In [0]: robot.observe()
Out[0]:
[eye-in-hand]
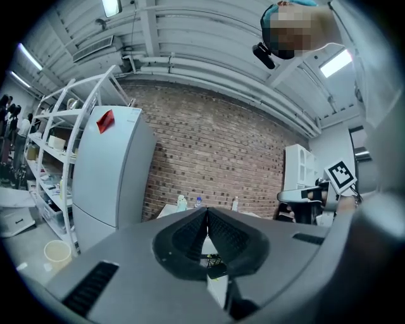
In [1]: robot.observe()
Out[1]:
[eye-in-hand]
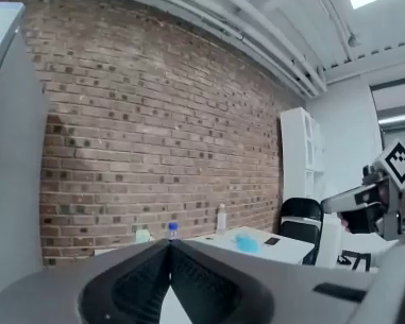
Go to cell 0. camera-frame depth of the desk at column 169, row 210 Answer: 874 mm
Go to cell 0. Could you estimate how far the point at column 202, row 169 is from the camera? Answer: 1195 mm
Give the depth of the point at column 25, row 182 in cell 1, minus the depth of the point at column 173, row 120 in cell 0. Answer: -858 mm
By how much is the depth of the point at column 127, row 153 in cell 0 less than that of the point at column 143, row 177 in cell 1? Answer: 337 mm
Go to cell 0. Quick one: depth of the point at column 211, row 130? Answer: 1280 mm
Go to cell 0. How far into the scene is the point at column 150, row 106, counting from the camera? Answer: 1154 mm
